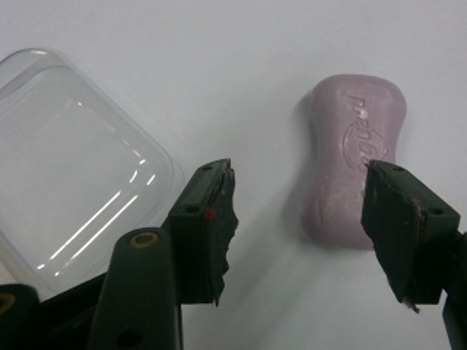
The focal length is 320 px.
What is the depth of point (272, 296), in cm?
16.5
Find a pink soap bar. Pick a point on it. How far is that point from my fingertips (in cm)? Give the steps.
Where the fingertips would meet: pixel (297, 196), depth ≈ 11.4 cm
Pink soap bar: pixel (350, 156), depth ≈ 15.1 cm
Ahead = object depth - fingertip depth = 15.1 - 11.4 = 3.7 cm
Right of the fingertips ≈ 2.9 cm
Down from the fingertips ≈ -1.6 cm
Total distance = √(ahead² + right² + down²) = √(3.7² + 2.9² + (-1.6)²) = 5.0 cm
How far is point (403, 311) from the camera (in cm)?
16.2
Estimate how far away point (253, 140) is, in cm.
18.8
